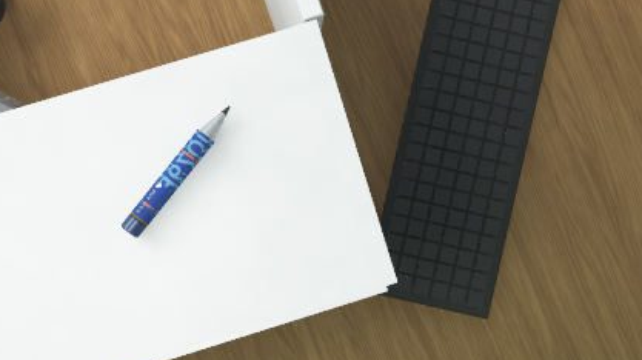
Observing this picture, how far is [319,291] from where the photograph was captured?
88.7cm

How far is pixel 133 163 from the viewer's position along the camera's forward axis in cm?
88.7

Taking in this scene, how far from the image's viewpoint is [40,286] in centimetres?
88.3

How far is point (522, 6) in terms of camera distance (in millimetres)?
1370

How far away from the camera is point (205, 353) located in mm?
1365

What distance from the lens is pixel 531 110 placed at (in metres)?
1.369

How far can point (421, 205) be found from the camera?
1.359 metres
